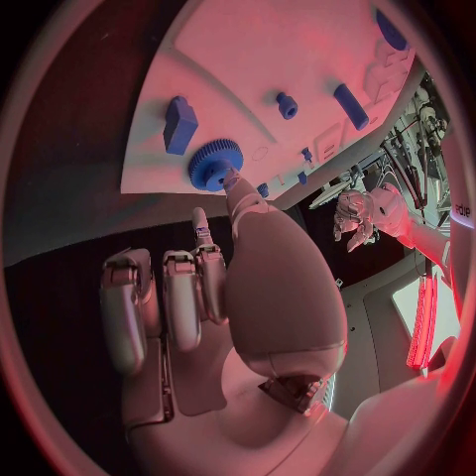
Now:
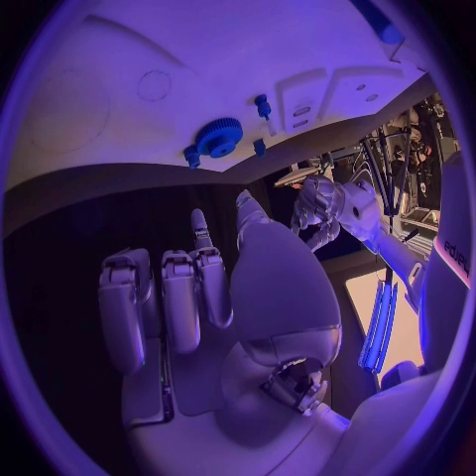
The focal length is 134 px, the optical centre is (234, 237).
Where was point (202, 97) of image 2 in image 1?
[277, 156]
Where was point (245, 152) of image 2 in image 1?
[291, 183]
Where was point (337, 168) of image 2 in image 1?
[367, 176]
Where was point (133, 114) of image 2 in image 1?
[243, 166]
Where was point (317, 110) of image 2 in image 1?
[339, 143]
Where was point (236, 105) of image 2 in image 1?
[292, 156]
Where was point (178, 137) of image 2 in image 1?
[257, 179]
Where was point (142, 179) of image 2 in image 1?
[221, 209]
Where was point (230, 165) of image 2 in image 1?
[280, 194]
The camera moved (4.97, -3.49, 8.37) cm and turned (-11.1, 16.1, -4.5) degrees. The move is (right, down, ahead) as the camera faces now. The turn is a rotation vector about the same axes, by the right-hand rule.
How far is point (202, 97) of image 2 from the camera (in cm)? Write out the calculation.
Same point in image 1: (277, 156)
Lens distortion: too large to triangulate
Estimated depth ≈ 8.6 cm
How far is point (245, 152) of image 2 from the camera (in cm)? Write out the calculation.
Same point in image 1: (291, 183)
Lens distortion: too large to triangulate
Estimated depth ≈ 25.0 cm
